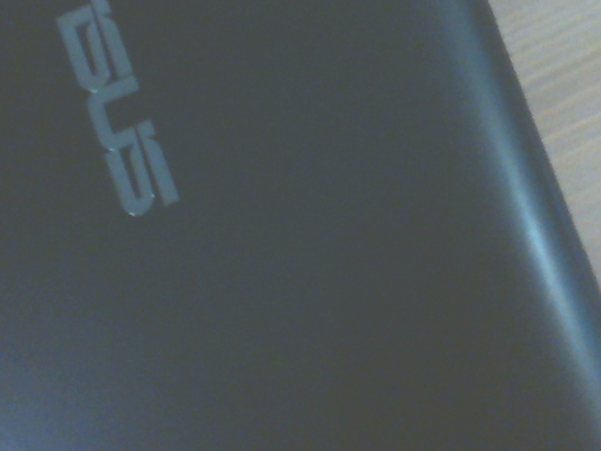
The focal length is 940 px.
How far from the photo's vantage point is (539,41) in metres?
0.234

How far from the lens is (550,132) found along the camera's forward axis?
0.764ft

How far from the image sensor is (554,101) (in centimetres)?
23.3

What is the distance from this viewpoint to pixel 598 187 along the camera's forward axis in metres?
0.233
